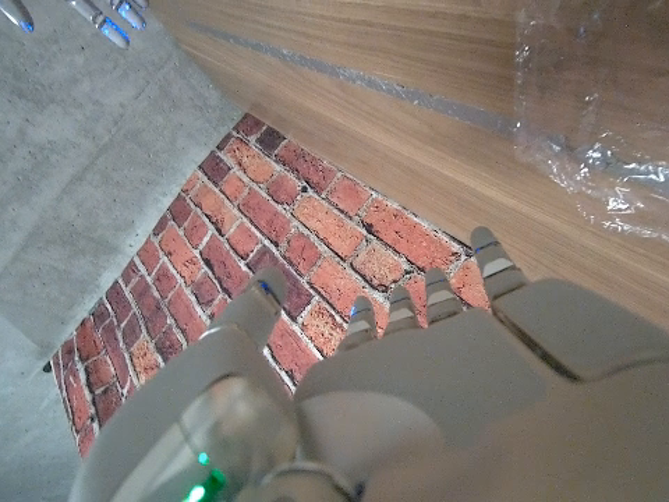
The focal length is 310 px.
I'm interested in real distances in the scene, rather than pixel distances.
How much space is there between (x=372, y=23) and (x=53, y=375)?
1.222m

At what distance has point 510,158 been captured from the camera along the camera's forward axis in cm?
24.1

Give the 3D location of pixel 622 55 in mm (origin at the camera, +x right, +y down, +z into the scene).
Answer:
(129, -80, 134)

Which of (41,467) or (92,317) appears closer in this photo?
(92,317)

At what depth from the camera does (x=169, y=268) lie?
792 millimetres

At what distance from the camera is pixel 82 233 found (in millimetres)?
829

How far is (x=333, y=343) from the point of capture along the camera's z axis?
20.20 inches

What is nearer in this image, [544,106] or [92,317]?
[544,106]

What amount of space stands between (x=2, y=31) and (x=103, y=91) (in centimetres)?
15.6

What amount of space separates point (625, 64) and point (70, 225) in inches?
40.57

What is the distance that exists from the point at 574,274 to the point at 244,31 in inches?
18.94

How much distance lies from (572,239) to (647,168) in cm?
11.3

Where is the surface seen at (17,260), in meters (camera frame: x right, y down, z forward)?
(-0.752, 0.021, 0.778)

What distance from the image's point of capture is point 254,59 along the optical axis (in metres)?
0.481

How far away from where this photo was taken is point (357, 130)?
41.8 cm

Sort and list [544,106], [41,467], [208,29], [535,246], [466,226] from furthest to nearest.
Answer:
[41,467], [208,29], [466,226], [535,246], [544,106]

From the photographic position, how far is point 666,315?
25.3 cm

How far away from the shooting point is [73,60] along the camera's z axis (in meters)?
0.676

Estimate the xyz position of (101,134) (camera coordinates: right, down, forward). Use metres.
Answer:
(-0.540, -0.248, 0.757)

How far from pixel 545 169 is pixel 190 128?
2.833ft

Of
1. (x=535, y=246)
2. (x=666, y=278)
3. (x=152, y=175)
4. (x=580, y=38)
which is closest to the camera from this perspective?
(x=580, y=38)

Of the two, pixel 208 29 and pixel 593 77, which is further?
pixel 208 29

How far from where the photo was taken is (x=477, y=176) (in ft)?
0.969
